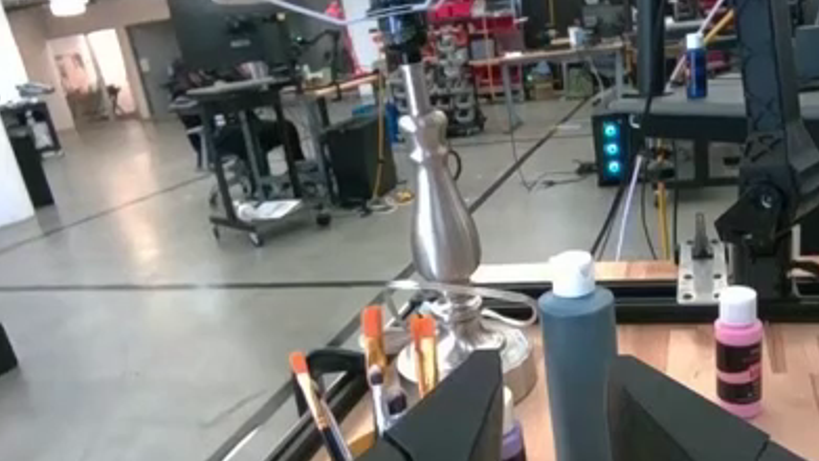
Input: Should the gripper head right in the camera's view if it wants to get sideways closer to the blue bottle at (577, 304)?
Output: yes
Input: From the middle of the image, which direction, right or left, should a sideways sweep go so that it meets the blue bottle at (577, 304) on its way to the border?
Output: right
